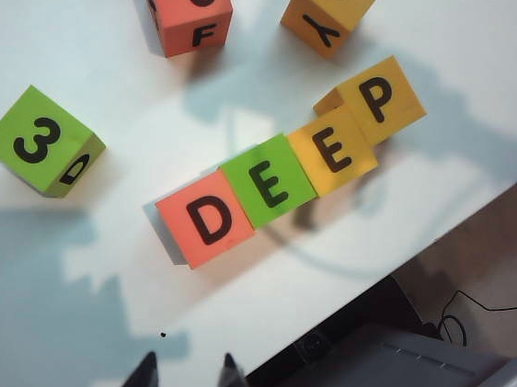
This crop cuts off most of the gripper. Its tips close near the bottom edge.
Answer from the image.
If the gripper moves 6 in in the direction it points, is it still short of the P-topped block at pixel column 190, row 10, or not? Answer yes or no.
Yes
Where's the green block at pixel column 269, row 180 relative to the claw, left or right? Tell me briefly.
That's right.
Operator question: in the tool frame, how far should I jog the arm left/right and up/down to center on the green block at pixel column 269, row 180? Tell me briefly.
Shift 1.3 in right and 1.8 in down.
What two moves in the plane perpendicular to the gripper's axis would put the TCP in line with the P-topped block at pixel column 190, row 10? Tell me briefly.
The gripper should go 0.8 in left and 2.2 in up.
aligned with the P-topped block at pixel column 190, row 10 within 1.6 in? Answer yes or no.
No
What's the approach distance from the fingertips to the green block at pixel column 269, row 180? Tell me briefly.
Approx. 7.6 in.
